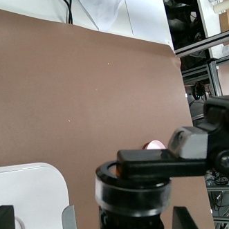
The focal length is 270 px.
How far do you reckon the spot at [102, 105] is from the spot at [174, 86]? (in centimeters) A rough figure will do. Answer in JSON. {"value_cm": 57}
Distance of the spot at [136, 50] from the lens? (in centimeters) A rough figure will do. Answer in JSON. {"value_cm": 109}
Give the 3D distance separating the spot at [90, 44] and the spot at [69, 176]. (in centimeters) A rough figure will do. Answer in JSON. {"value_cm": 43}
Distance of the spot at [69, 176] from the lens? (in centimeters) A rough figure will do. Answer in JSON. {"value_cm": 70}
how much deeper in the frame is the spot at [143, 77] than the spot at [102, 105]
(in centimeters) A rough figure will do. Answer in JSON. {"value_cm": 23}
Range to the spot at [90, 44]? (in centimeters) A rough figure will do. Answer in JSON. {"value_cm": 87}
